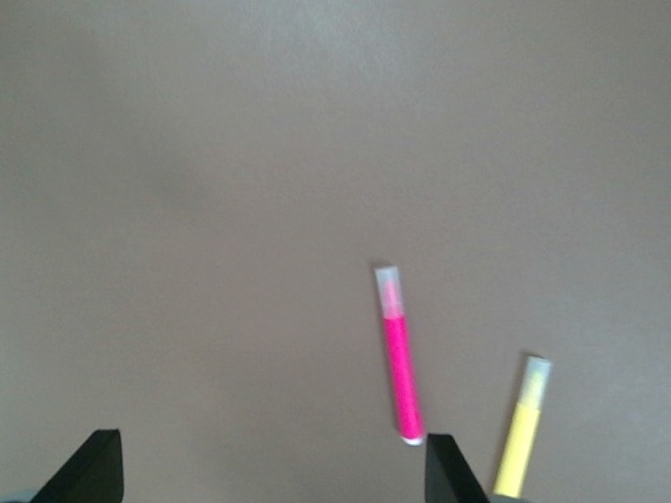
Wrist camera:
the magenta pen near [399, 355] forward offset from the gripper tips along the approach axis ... 20.6 centimeters
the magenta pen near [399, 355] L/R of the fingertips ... right
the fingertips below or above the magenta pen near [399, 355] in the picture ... below
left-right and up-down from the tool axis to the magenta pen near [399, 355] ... right: 7.5 centimeters and down: 3.5 centimeters
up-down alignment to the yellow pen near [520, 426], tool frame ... down: 8.7 centimeters
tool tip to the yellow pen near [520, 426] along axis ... 20.1 centimeters
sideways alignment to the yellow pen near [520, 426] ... right: 16.5 centimeters
